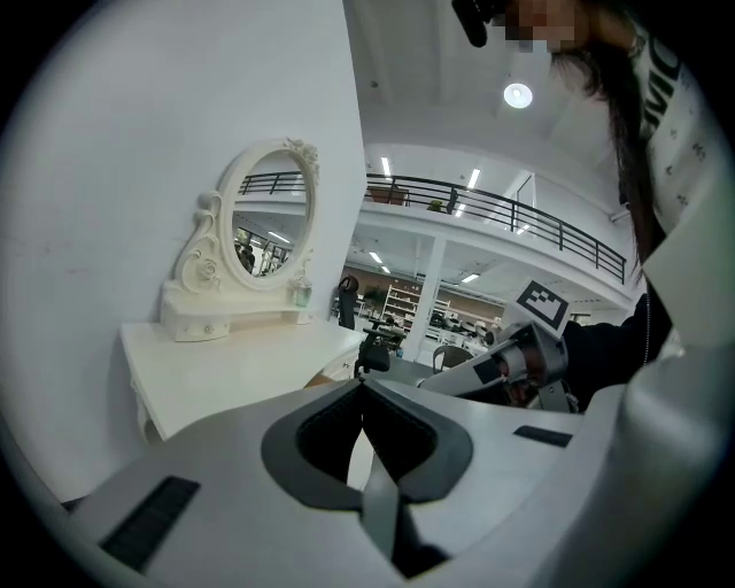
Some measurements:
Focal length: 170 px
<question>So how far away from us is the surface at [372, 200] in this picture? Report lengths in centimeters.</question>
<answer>355.1 cm.</answer>
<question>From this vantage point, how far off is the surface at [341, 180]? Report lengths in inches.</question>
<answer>41.1 in.</answer>
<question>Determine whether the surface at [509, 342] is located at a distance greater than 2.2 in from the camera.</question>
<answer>Yes.</answer>
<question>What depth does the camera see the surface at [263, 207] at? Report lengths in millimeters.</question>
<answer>607 mm.</answer>
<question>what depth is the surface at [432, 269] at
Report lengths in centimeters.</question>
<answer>289.0 cm.</answer>
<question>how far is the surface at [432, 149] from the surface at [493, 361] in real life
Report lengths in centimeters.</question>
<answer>520.0 cm.</answer>
